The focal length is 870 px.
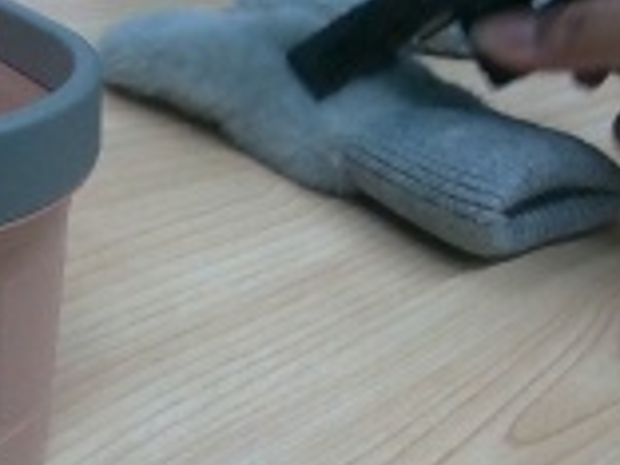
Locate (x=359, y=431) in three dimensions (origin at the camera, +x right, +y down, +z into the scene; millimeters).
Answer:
(11, 48, 212)

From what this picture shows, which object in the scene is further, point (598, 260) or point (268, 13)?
point (268, 13)

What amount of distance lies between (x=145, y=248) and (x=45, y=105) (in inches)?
5.82

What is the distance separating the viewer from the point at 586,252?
0.32 metres

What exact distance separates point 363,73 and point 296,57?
0.03m

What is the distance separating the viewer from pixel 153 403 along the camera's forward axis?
0.21 metres

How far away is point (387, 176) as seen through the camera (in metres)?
0.30

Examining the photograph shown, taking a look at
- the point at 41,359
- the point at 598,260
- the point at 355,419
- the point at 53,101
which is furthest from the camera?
the point at 598,260

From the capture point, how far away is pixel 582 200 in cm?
30.9

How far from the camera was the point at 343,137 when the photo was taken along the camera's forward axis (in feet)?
1.04

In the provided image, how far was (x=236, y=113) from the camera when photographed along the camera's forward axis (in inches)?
13.45

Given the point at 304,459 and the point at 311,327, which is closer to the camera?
the point at 304,459

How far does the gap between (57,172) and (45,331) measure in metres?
0.04

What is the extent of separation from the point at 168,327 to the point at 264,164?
0.394 ft

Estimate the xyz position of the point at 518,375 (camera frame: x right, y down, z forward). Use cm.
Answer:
(5.5, 3.9, 24.4)

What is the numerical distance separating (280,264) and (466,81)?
22.7cm

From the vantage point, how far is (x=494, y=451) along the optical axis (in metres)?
0.21

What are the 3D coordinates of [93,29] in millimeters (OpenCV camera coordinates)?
(-118, -110, 460)

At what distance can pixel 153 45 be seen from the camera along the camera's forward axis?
1.186 ft

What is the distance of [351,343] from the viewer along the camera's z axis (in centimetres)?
24.3

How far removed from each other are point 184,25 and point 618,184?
177 mm

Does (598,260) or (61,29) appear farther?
(598,260)

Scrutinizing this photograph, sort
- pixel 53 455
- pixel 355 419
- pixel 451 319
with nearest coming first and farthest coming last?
pixel 53 455, pixel 355 419, pixel 451 319
